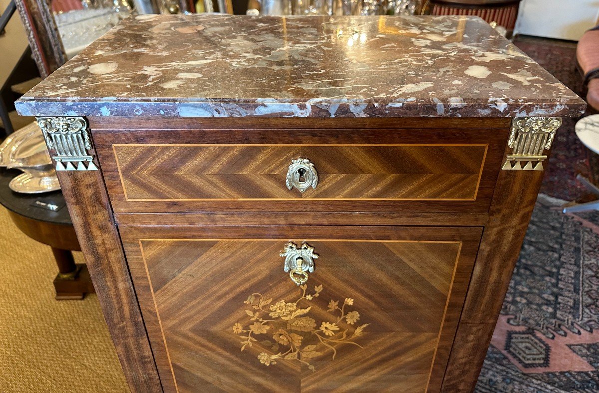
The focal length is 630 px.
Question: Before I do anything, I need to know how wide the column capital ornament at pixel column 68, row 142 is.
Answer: Just about 2.2 inches.

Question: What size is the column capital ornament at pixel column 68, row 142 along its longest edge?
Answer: It measures roughly 3.2 inches.

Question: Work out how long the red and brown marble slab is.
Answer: I'd guess 29.5 inches.

